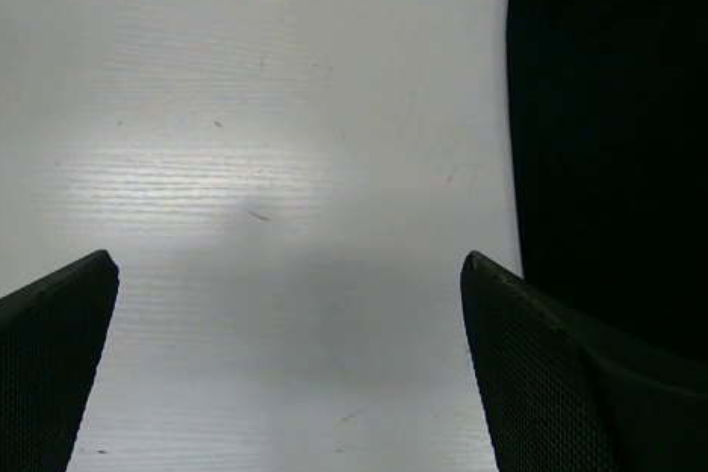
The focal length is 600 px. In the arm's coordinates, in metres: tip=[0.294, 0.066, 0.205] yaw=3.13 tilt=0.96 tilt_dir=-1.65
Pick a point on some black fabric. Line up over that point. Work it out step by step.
Black fabric: at (649, 58)
Going straight down, the gripper lands at: (266, 247)
Gap right in the image ≈ 0.236 m
Gap up in the image ≈ 0.119 m
Image right, in the arm's axes = (cos(yaw), sin(yaw)) = (cos(3.13), sin(3.13)) = (-1.000, 0.012)
Image up, in the arm's axes = (-sin(yaw), cos(yaw)) = (-0.012, -1.000)
Move = gap right * image right + gap up * image up = 0.236 * (-1.000, 0.012) + 0.119 * (-0.012, -1.000) = (-0.237, -0.116) m
New position = tip + move = (0.294, 0.066) + (-0.237, -0.116) = (0.057, -0.050) m
Distance to move = sqrt((-0.237)^2 + (-0.116)^2) = 0.264 m
Already lined up (within 0.02 m)? 0.264 >= 0.02, so no
